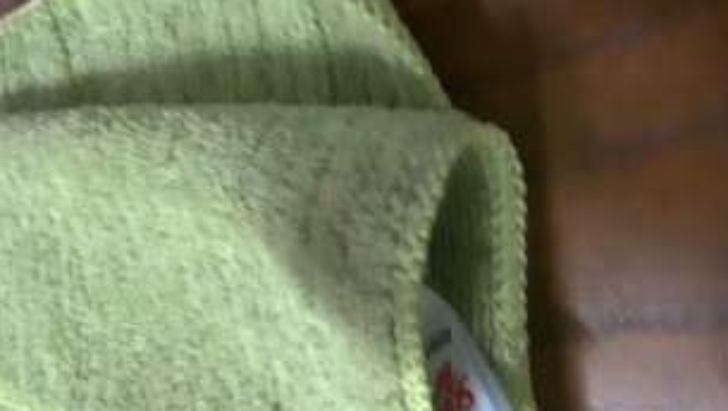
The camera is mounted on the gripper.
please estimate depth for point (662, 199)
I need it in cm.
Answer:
11.3
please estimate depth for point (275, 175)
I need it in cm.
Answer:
12.6
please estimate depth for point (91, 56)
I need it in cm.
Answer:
17.8
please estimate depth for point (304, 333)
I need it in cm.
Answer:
12.8
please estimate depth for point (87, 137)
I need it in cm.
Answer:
15.7
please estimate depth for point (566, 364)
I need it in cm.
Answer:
12.4
